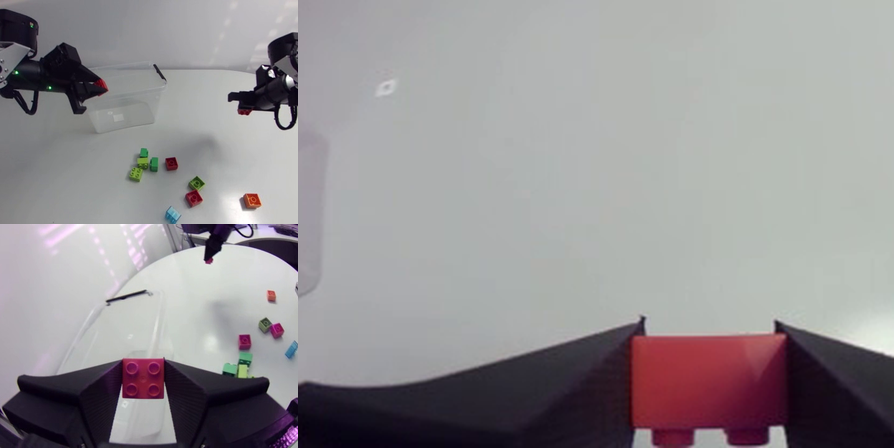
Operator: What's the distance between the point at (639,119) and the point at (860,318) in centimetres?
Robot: 18.0
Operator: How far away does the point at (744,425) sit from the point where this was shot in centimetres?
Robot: 8.9
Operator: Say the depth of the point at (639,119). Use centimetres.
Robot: 30.7
